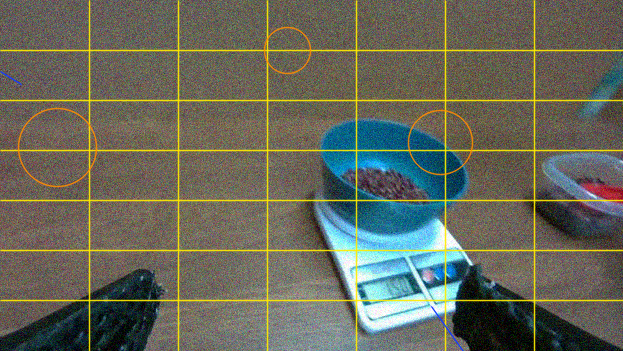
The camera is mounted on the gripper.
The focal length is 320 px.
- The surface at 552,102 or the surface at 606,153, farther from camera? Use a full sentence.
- Of the surface at 552,102 and the surface at 606,153, the one with the larger depth is the surface at 552,102.
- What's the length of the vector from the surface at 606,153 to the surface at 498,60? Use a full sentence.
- In the real scene, the surface at 606,153 and the surface at 498,60 are separated by 31.4 centimetres, point to point.
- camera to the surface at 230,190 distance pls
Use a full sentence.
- In this image, the depth of the surface at 230,190 is roughly 43.4 centimetres.
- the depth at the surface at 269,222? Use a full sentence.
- The camera is separated from the surface at 269,222 by 39.6 centimetres.
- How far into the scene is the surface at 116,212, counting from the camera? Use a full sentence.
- From the lens, the surface at 116,212 is about 37.6 centimetres away.
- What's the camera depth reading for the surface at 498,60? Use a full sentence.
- Along the camera's viewing axis, the surface at 498,60 is 68.2 centimetres out.
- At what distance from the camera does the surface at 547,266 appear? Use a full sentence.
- The surface at 547,266 has a depth from the camera of 39.5 centimetres.
